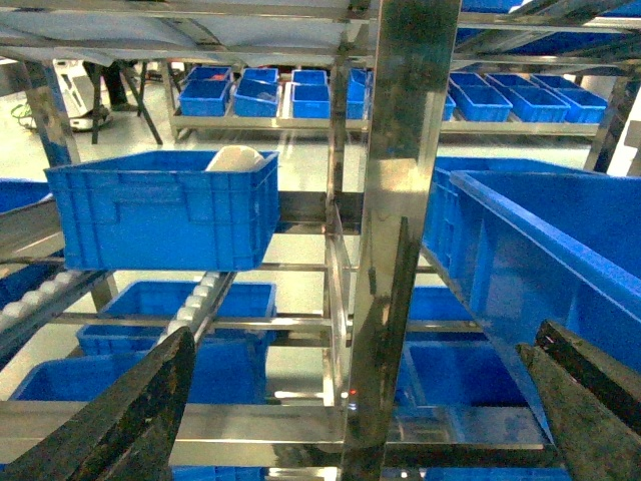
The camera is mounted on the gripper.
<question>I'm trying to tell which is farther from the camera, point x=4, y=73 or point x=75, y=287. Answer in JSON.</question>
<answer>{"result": "point x=4, y=73"}</answer>
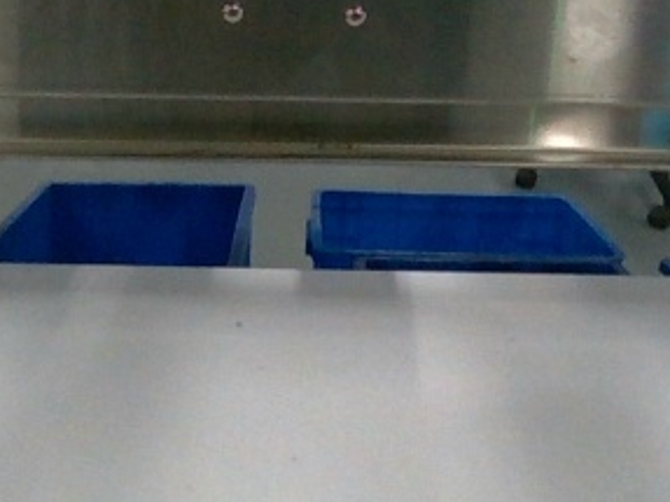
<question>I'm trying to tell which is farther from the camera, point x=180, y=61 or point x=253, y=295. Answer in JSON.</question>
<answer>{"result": "point x=253, y=295"}</answer>
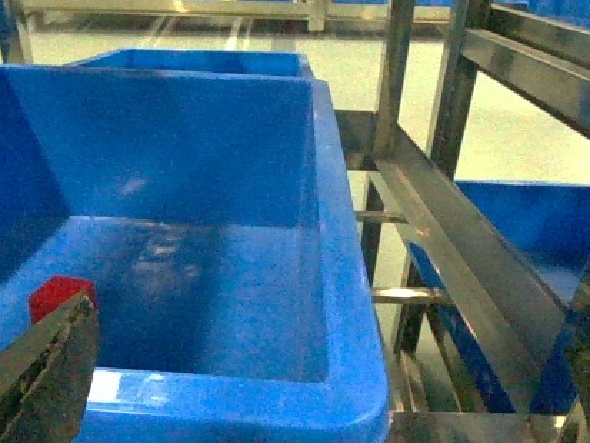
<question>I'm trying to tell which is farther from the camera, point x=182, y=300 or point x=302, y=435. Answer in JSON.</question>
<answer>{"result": "point x=182, y=300"}</answer>
